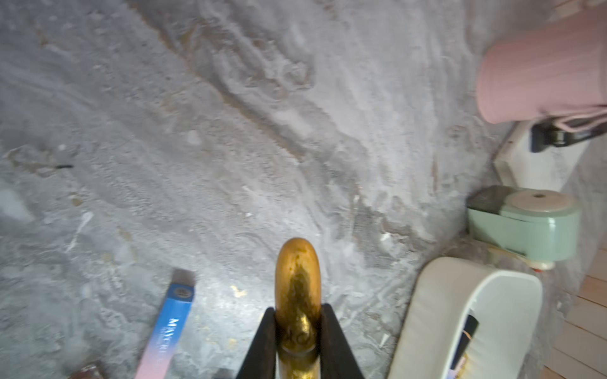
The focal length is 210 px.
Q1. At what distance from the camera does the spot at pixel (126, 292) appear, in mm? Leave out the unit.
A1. 156

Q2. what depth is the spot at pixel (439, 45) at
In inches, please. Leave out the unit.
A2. 8.9

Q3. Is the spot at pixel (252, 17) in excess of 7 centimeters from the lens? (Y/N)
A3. Y.

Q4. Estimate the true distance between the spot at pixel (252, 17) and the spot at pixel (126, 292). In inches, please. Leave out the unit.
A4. 8.3

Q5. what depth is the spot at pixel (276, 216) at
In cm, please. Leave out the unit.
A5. 18.9

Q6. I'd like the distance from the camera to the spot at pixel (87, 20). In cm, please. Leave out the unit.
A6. 12.6

